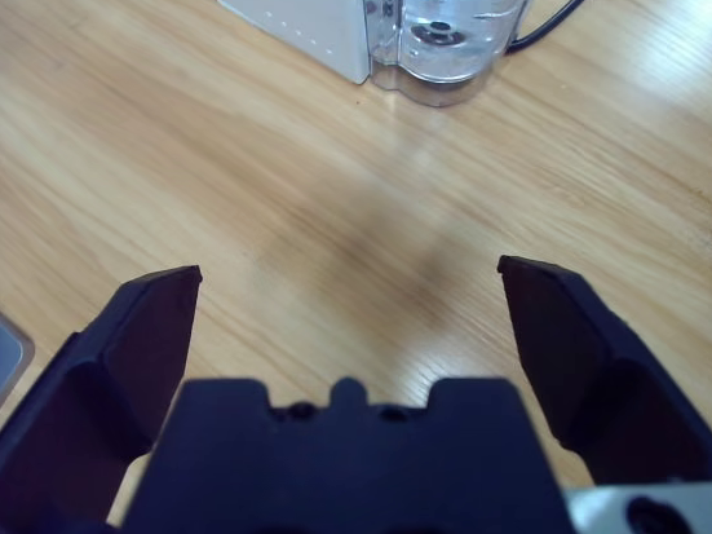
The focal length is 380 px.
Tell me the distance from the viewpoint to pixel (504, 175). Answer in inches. 9.6 inches
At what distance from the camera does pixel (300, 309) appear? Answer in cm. 24.1 centimetres
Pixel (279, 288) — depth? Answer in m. 0.244 metres
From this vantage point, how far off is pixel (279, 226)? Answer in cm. 25.1 centimetres
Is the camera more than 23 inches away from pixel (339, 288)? no
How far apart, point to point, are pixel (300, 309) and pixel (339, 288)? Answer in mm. 28 millimetres
